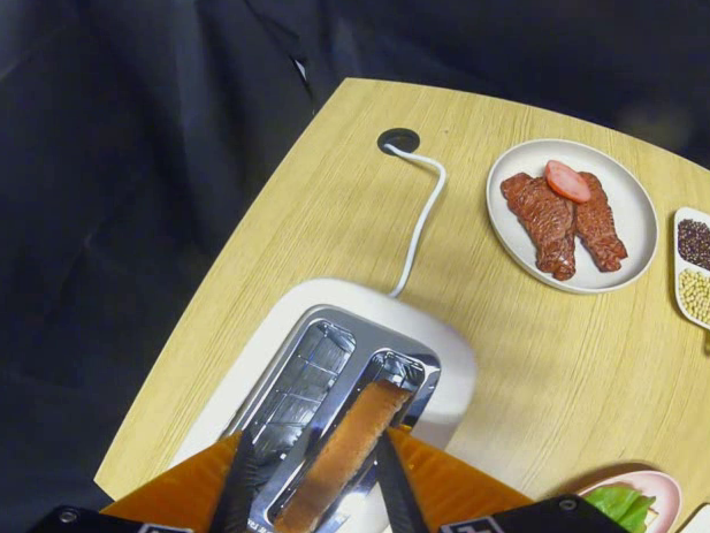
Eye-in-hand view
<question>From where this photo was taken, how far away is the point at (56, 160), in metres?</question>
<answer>roughly 0.510 metres</answer>
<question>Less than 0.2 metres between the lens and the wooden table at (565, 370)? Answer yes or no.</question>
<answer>no</answer>
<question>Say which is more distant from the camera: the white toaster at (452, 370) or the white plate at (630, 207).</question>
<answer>the white plate</answer>
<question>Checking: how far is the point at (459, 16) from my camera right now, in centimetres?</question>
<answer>roughly 51.4 centimetres</answer>
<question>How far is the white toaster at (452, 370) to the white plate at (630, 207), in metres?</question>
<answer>roughly 0.368 metres</answer>
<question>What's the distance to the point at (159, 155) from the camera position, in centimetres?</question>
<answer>roughly 75.9 centimetres</answer>
